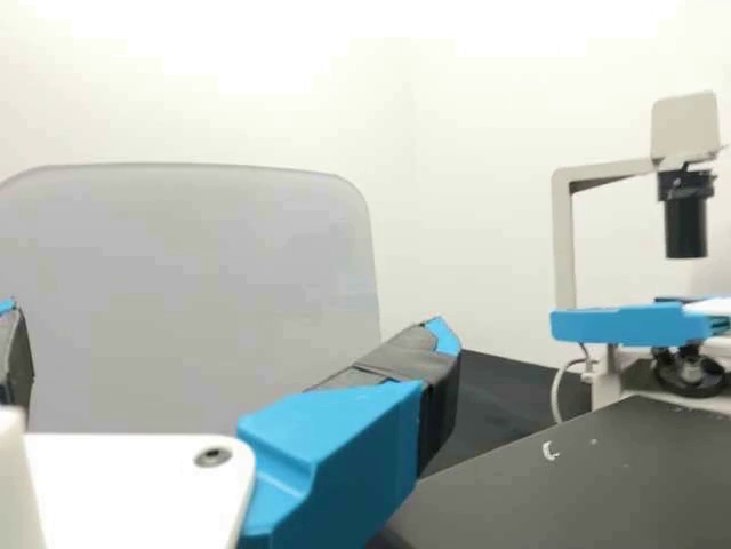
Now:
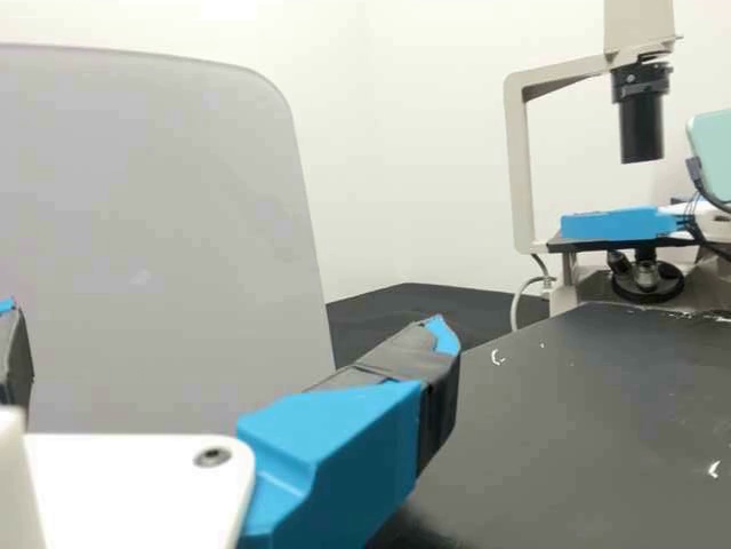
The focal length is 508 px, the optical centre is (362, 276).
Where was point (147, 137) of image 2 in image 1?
[251, 238]
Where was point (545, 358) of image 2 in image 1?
[594, 455]
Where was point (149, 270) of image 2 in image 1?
[241, 354]
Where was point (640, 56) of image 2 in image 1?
[686, 163]
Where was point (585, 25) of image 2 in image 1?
[628, 119]
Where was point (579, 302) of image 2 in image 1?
[623, 393]
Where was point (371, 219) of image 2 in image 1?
[409, 281]
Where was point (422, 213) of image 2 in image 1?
[459, 279]
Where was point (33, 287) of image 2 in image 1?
[150, 369]
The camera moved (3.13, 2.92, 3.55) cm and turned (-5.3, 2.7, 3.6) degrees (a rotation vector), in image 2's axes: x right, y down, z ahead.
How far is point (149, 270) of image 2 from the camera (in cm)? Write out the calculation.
Same point in image 1: (241, 354)
Lens distortion: small
With the camera's turn undone = (241, 354) rotated by (5.3, -2.7, -3.6) degrees = (221, 315)
Parallax in x = 221 - 149 = 72 px
Pixels from centre = 221 - 362 = -141 px
Depth = (focal length * move right - pixels from centre * move ahead) / parallax = (508 * 3.13 - (-141) * 3.55) / 72 = (1590.04 - (-500.55)) / 72 = 2090.59 / 72 = 29.0 cm
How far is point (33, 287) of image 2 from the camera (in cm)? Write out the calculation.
Same point in image 1: (150, 369)
Lens distortion: small
With the camera's turn undone = (150, 369) rotated by (5.3, -2.7, -3.6) degrees = (129, 336)
Parallax in x = 129 - 33 = 96 px
Pixels from centre = 129 - 362 = -233 px
Depth = (focal length * move right - pixels from centre * move ahead) / parallax = (508 * 3.13 - (-233) * 3.55) / 96 = (1590.04 - (-827.15)) / 96 = 2417.19 / 96 = 25.2 cm
